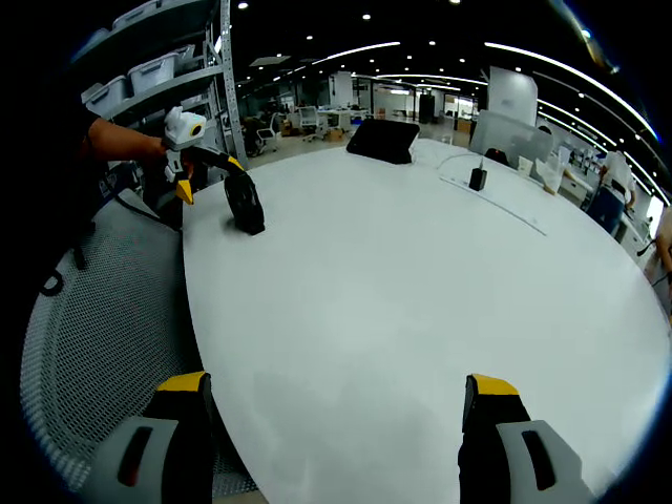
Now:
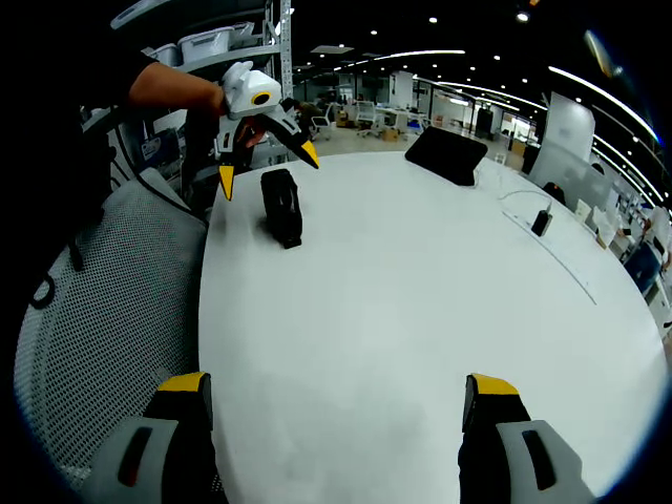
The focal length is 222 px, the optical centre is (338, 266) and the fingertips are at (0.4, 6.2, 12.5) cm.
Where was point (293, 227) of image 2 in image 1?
[256, 216]
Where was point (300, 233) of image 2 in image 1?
[263, 220]
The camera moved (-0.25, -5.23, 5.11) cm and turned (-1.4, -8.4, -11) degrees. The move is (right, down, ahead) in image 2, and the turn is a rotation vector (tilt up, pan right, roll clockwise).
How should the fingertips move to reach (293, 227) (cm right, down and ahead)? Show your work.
In image 1: (256, 216)
Lens distortion: too large to triangulate
Estimated depth ≈ 28.6 cm
Right of the camera ≈ -6.0 cm
Down from the camera ≈ -5.2 cm
Offset = (right, down, depth) − fingertips = (-6.0, -5.2, 28.6) − (0.4, 6.2, 12.5) = (-6.4, -11.4, 16.1) cm
Between the fingers? no
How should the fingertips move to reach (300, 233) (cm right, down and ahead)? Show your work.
In image 1: (263, 220)
Lens distortion: too large to triangulate
Estimated depth ≈ 29.2 cm
Right of the camera ≈ -5.1 cm
Down from the camera ≈ -4.5 cm
Offset = (right, down, depth) − fingertips = (-5.1, -4.5, 29.2) − (0.4, 6.2, 12.5) = (-5.5, -10.7, 16.7) cm
Between the fingers? no
